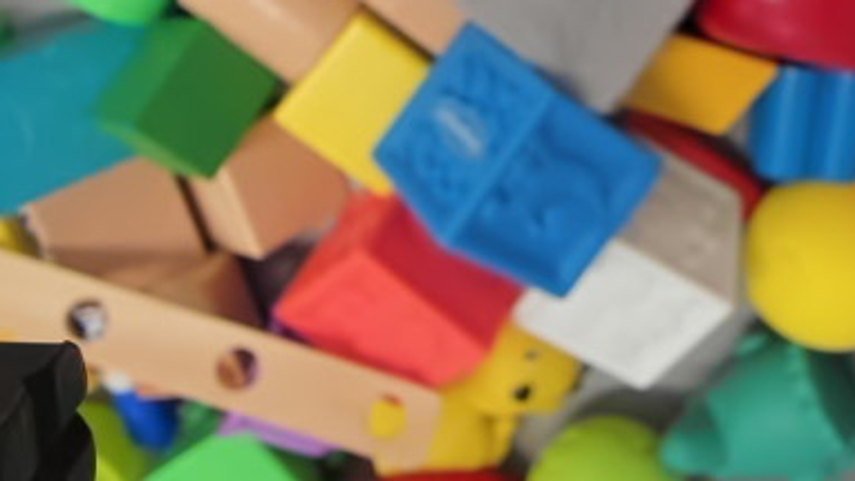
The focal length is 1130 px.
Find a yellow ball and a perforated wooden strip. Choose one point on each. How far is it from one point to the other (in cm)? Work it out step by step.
Yellow ball: pixel (833, 260), depth ≈ 37.5 cm
Perforated wooden strip: pixel (146, 338), depth ≈ 36.7 cm
Gap across the image ≈ 22.5 cm
Depth gap = 37.5 - 36.7 = 0.8 cm
Distance = √(gap across the image² + depth gap²) = √(22.5² + 0.8²) = 22.5 cm
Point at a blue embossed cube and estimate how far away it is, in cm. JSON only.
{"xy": [513, 159], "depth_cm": 31.2}
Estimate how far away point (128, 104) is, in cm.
35.0
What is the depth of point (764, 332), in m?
0.42
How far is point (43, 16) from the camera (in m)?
0.39
